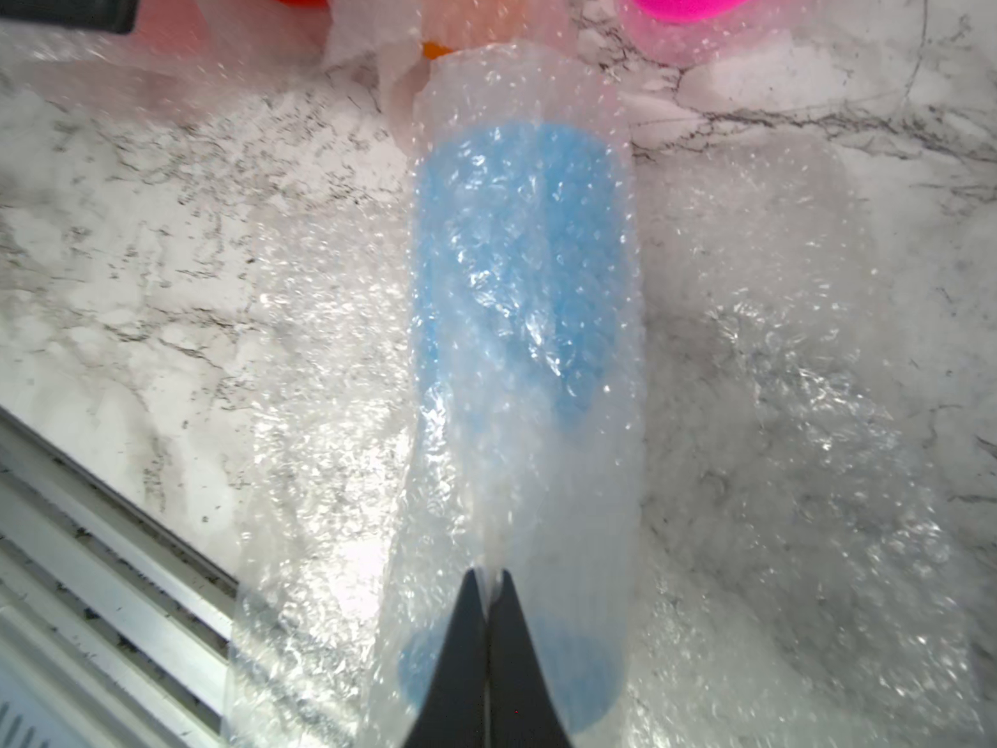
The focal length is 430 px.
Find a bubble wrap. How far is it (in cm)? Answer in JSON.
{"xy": [795, 639], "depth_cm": 18.1}
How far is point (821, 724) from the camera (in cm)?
17.5
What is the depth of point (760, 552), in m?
0.188
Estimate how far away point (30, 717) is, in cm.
22.8
